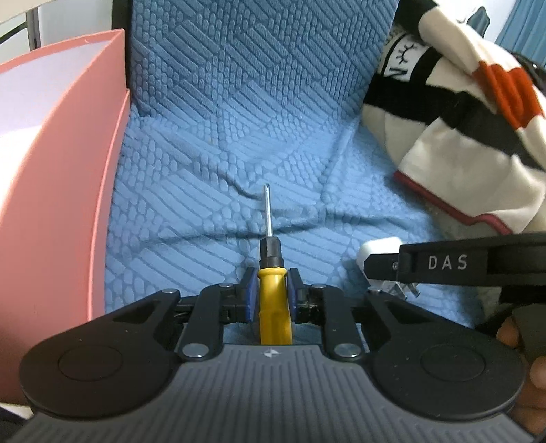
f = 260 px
In the depth comparison of the screwdriver at x=273, y=301 and point x=362, y=89, the closer one is the screwdriver at x=273, y=301.
In this photo, of the blue textured chair cushion at x=222, y=142 and the charger at x=377, y=249, the one closer to the camera is the charger.
The camera is separated from point x=178, y=10 by 0.220 metres.
The depth of the pink box at x=49, y=191 is 0.093 metres.
The estimated distance from the screwdriver at x=273, y=301 to the charger at x=377, y=249 is 0.090 metres.
The 3D distance between the pink box at x=49, y=191 and point x=361, y=243 comes to 0.245 metres.
Of point x=346, y=119 and point x=361, y=243, the lower depth value goes to point x=361, y=243.
Point x=176, y=190 has a depth from the camera of 0.234 metres.
